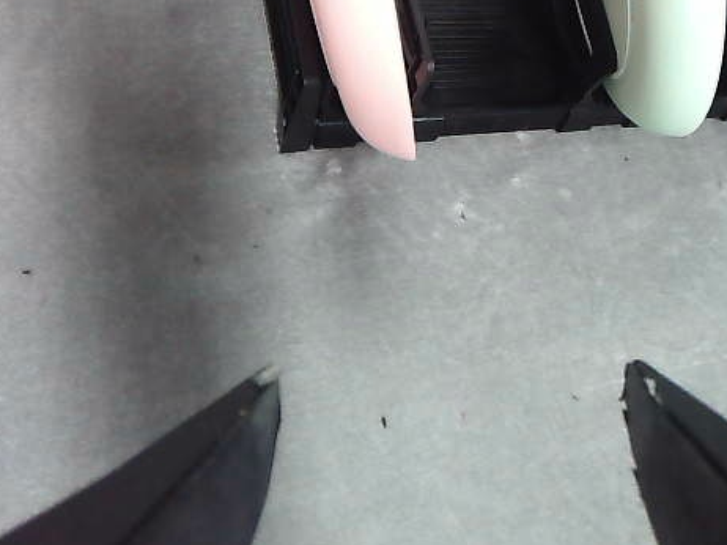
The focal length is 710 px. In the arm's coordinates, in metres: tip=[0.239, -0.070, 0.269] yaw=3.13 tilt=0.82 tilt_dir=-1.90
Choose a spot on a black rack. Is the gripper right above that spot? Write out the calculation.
Black rack: at (507, 37)
Where the gripper would land: (291, 477)
Offset right in the picture ~ 0.108 m
Offset up in the picture ~ 0.262 m
Picture right, in the arm's axes = (cos(yaw), sin(yaw)) = (cos(3.13), sin(3.13)) = (-1.000, 0.012)
Picture up, in the arm's axes = (-sin(yaw), cos(yaw)) = (-0.012, -1.000)
Move = offset right * picture right + offset up * picture up = 0.108 * (-1.000, 0.012) + 0.262 * (-0.012, -1.000) = (-0.111, -0.261) m
Goal = tip + move = (0.239, -0.070) + (-0.111, -0.261) = (0.128, -0.331) m
Length of the move = sqrt((-0.111)**2 + (-0.261)**2) = 0.284 m
Lined up (within 0.02 m)? 0.284 >= 0.02, so no
